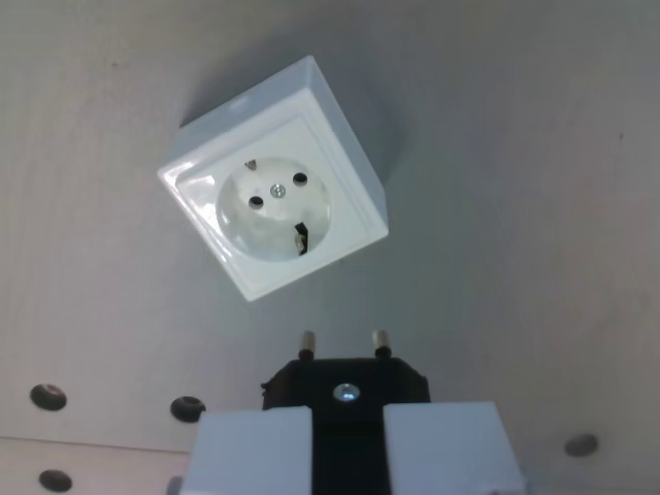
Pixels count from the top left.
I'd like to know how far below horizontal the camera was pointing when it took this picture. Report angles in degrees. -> 62
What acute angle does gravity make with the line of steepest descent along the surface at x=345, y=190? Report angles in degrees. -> 86
